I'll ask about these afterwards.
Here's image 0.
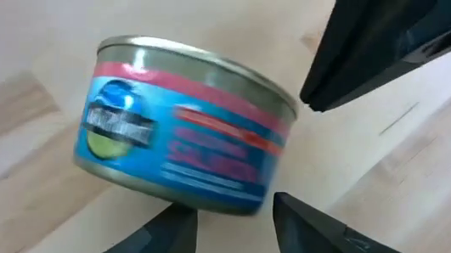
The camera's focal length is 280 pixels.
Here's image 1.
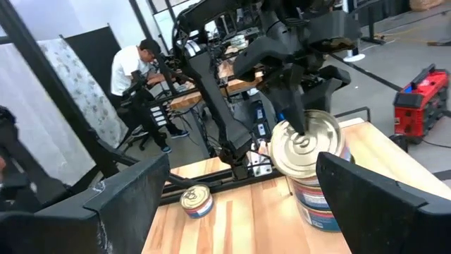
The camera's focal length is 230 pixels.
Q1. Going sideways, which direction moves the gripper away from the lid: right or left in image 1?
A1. left

